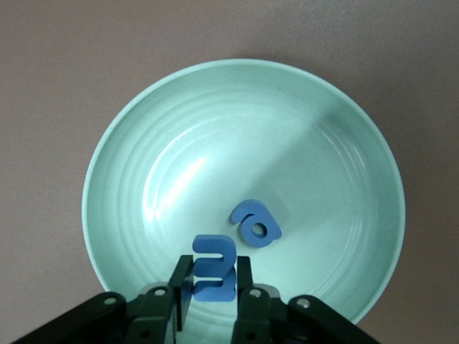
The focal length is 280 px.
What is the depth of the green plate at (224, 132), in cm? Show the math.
Physical size: about 18.9 cm
Opposite edges: (88, 169), (403, 201)
Size in pixels = sqrt((403 - 88)^2 + (201 - 169)^2) = 317 px
Depth = focal length * physical size / size in pixels = 280 * 18.9 / 317 = 16.7 cm
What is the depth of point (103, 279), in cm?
18.2
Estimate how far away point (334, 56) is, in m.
0.18
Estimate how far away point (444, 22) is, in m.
0.17
